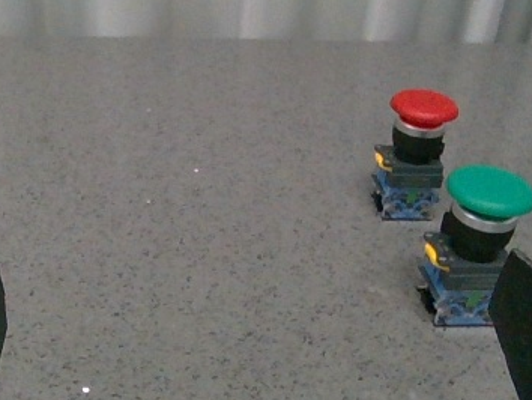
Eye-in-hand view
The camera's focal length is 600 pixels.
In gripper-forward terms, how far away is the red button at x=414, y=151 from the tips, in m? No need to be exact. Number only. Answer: 0.23
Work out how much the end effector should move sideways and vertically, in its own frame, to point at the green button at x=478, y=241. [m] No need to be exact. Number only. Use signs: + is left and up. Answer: [-0.13, -0.10]
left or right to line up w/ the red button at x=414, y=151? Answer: right
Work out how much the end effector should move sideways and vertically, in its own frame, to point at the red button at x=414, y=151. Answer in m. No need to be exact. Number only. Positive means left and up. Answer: [-0.13, -0.11]
